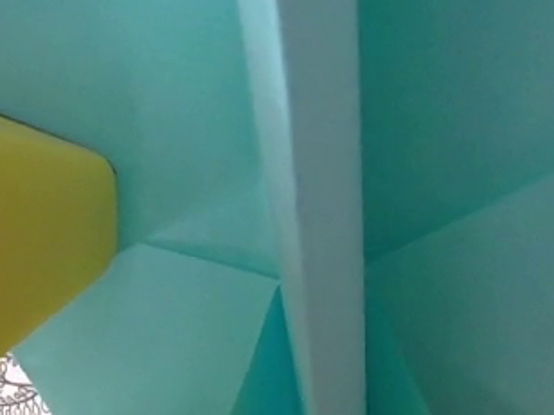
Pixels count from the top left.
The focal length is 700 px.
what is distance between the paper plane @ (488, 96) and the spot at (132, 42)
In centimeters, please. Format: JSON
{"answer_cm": 4.2}
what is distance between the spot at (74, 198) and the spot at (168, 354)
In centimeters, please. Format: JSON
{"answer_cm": 2.5}
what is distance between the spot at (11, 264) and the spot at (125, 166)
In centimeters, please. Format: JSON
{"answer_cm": 2.1}
